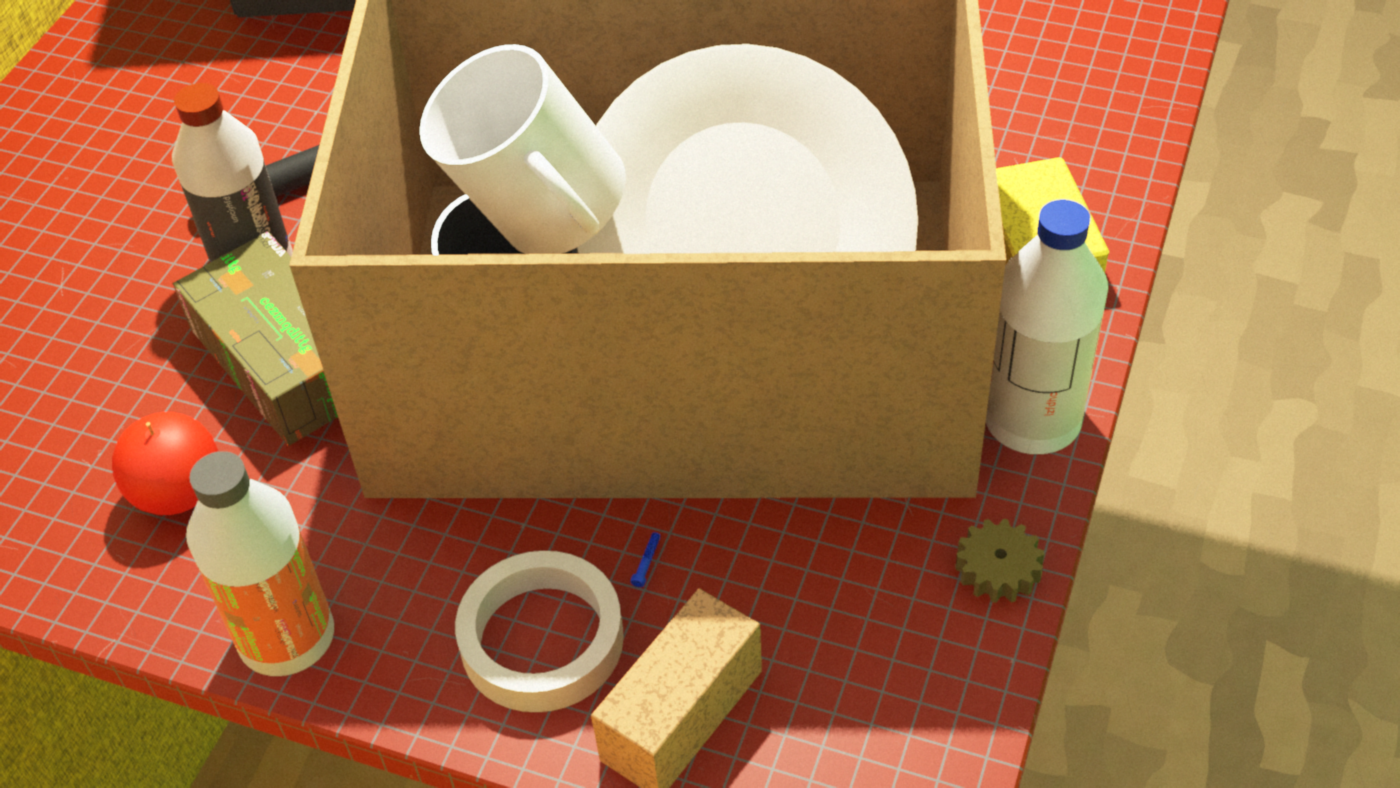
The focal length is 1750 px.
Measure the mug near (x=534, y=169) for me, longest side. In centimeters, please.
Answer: Approx. 13 centimetres.
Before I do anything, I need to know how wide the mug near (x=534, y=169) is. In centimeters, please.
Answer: Approx. 8 centimetres.
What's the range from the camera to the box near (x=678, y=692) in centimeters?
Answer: Approx. 99 centimetres.
